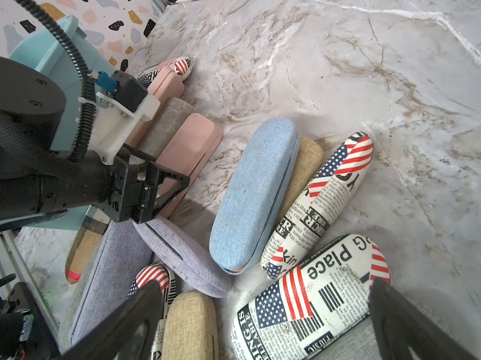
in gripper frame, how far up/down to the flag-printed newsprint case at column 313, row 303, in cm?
Down by 9.3 cm.
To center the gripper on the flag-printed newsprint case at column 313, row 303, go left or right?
Right.
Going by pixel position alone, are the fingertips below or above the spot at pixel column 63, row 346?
Above.
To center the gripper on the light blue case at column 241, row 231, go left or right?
Left.
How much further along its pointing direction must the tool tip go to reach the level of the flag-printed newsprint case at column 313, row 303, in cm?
5.5 cm.
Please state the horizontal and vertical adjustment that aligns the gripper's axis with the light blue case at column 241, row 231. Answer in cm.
Left by 2.3 cm; down by 4.9 cm.
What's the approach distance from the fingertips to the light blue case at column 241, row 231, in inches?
3.5 in.
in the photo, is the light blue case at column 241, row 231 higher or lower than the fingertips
Higher.
